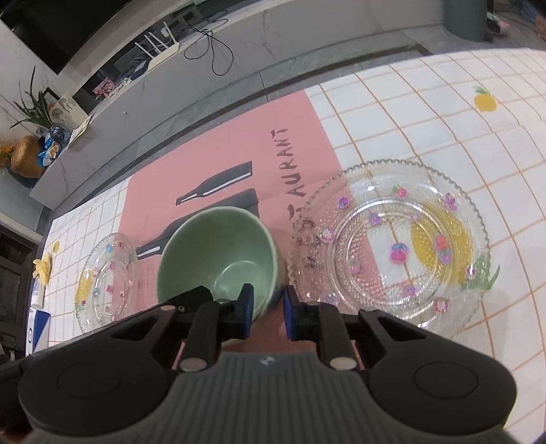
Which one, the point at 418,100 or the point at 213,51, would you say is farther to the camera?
the point at 213,51

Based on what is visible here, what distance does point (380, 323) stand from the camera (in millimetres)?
80

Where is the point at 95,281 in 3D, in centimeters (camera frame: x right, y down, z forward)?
(-24.4, 7.2, 29.5)

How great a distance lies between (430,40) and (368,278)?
1.315 metres

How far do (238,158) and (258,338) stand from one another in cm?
18.5

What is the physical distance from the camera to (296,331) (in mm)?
90

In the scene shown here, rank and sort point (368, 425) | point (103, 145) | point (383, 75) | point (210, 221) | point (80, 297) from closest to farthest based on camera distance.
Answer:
point (368, 425), point (210, 221), point (383, 75), point (80, 297), point (103, 145)

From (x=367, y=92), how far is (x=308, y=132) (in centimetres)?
8.8

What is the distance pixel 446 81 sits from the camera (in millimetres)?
205

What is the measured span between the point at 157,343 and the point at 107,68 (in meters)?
1.696

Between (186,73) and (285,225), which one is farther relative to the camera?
(186,73)

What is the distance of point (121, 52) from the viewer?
100.2 cm

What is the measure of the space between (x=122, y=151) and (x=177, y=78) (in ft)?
2.023

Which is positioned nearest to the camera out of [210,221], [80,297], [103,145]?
[210,221]

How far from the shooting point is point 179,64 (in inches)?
38.00

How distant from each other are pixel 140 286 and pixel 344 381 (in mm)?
260

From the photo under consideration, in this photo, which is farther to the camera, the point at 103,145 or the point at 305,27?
the point at 103,145

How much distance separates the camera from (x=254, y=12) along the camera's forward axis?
32.90 inches

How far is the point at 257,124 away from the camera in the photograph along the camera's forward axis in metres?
0.286

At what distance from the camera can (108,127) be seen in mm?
1170

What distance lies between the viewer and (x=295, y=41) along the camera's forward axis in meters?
0.958

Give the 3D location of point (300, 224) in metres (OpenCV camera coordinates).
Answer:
(0.025, -0.005, 0.207)

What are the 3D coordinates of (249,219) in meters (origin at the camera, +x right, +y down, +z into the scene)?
(-0.011, -0.006, 0.152)
